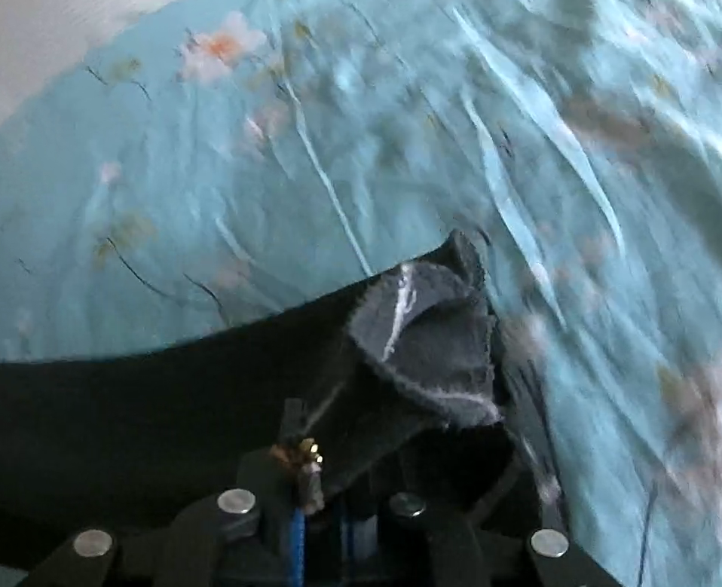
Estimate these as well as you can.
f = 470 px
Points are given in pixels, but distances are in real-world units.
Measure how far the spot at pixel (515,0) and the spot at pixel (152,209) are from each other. About 35.0 centimetres.
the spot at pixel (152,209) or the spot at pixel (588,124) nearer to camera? The spot at pixel (588,124).
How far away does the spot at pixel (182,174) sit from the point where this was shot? About 37.2 centimetres.
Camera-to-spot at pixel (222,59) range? About 42.7 centimetres.
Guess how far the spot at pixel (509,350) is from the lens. About 17.4 centimetres.
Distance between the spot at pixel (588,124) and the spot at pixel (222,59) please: About 37.5 centimetres.
